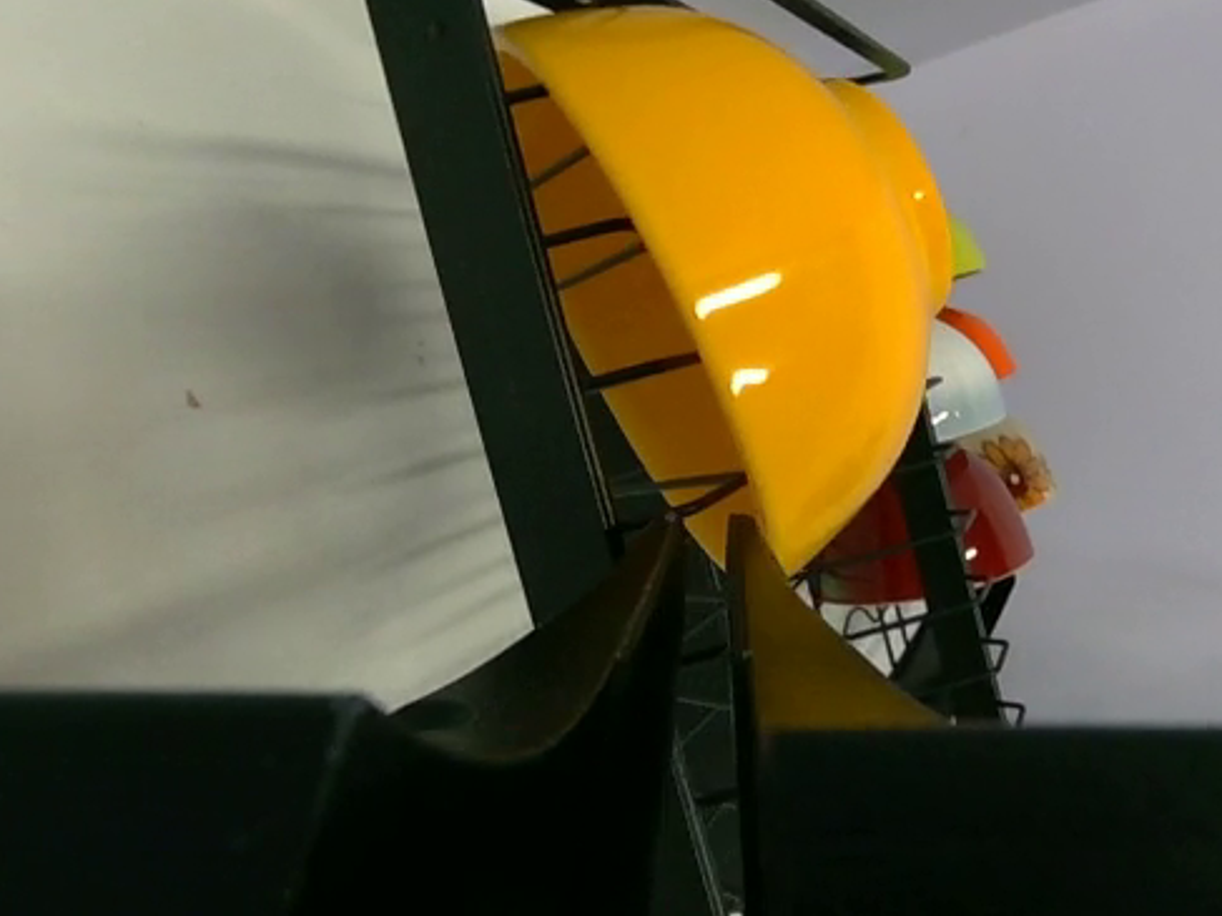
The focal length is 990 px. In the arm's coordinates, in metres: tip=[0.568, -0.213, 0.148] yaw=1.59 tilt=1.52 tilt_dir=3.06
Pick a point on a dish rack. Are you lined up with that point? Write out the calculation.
Dish rack: pixel (575, 490)
Spot straight below the gripper: (143, 655)
Error right in the picture ≈ -0.016 m (measured in the arm's xy plane; from this camera angle, the point appears right of the landing spot)
Error up in the picture ≈ 0.002 m
Picture right, in the arm's axes = (cos(yaw), sin(yaw)) = (cos(1.59), sin(1.59)) = (-0.019, 1.000)
Picture up, in the arm's axes = (-sin(yaw), cos(yaw)) = (-1.000, -0.019)
Move = error right × picture right + error up × picture up = -0.016 × (-0.019, 1.000) + 0.002 × (-1.000, -0.019) = (-0.002, -0.016) m
Target = tip + move = (0.568, -0.213) + (-0.002, -0.016) = (0.566, -0.229) m
Distance to move = √((-0.002)² + (-0.016)²) = 0.016 m
Lined up (within 0.02 m)? 0.016 < 0.02, so yes
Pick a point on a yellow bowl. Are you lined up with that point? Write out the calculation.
Yellow bowl: pixel (776, 269)
Spot straight below the gripper: (143, 655)
Error right in the picture ≈ -0.018 m (measured in the arm's xy plane; from this camera angle, the point appears right of the landing spot)
Error up in the picture ≈ 0.028 m
Picture right, in the arm's axes = (cos(yaw), sin(yaw)) = (cos(1.59), sin(1.59)) = (-0.019, 1.000)
Picture up, in the arm's axes = (-sin(yaw), cos(yaw)) = (-1.000, -0.019)
Move = error right × picture right + error up × picture up = -0.018 × (-0.019, 1.000) + 0.028 × (-1.000, -0.019) = (-0.028, -0.019) m
Target = tip + move = (0.568, -0.213) + (-0.028, -0.019) = (0.540, -0.232) m
Distance to move = √((-0.028)² + (-0.019)²) = 0.034 m
Lined up (within 0.02 m)? 0.034 ≥ 0.02, so no
